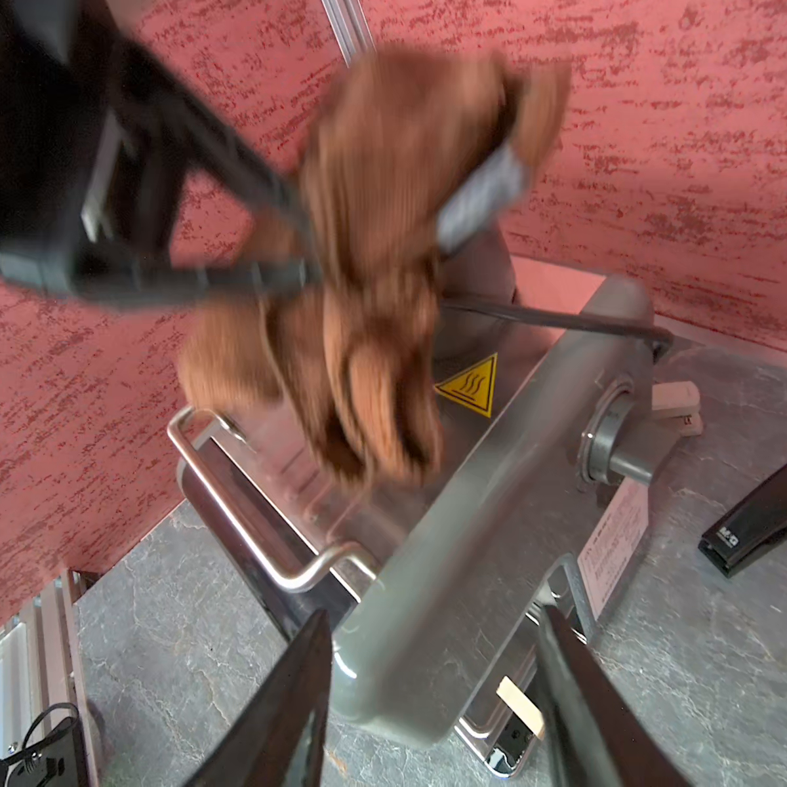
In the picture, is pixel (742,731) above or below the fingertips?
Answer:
below
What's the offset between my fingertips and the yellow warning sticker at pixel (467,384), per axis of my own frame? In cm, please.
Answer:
right: 1.6, up: 0.3, forward: 10.9
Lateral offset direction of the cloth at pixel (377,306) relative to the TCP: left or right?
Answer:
left
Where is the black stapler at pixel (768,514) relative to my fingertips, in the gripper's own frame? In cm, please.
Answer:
right: 25.5, down: 14.1, forward: 19.6
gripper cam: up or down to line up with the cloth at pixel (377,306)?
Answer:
up
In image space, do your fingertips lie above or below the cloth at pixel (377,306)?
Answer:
below
